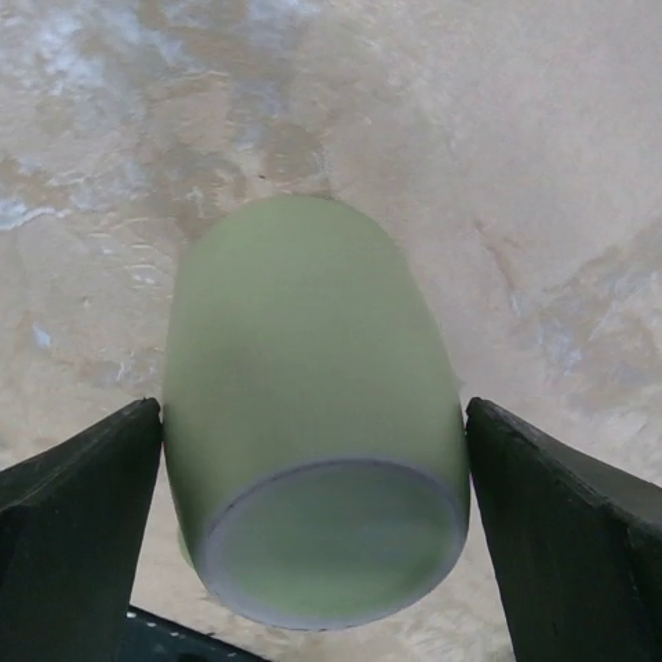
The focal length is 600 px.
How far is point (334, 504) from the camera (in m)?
0.115
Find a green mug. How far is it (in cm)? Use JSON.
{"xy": [313, 410], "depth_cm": 11.4}
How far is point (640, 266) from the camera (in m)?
0.216
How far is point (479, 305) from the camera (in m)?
0.217
